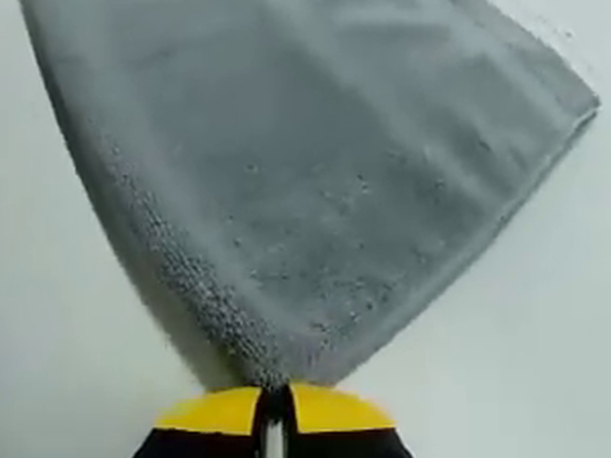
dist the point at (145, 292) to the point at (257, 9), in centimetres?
Roughly 18.3 cm in a straight line.
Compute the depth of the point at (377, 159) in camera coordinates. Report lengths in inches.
7.6 in.
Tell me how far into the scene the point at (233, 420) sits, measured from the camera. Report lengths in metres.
The depth is 0.092 m.
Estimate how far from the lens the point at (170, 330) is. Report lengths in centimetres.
Close to 13.8 cm.
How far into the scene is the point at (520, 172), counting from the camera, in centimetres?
21.8 cm or so.
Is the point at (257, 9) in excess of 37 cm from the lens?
no
